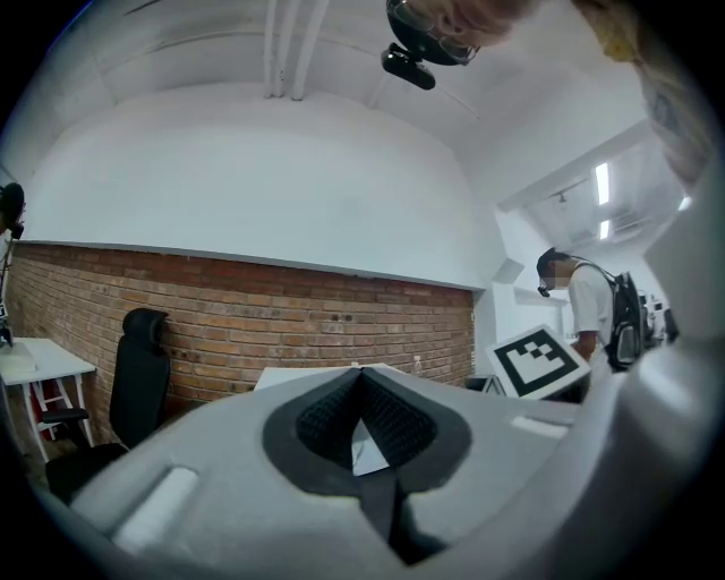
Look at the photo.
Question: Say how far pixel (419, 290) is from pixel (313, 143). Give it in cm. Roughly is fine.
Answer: about 117 centimetres

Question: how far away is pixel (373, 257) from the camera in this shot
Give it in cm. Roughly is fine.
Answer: about 85 centimetres

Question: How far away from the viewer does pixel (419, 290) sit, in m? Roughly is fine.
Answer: about 1.10 metres

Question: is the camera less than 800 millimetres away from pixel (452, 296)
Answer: no

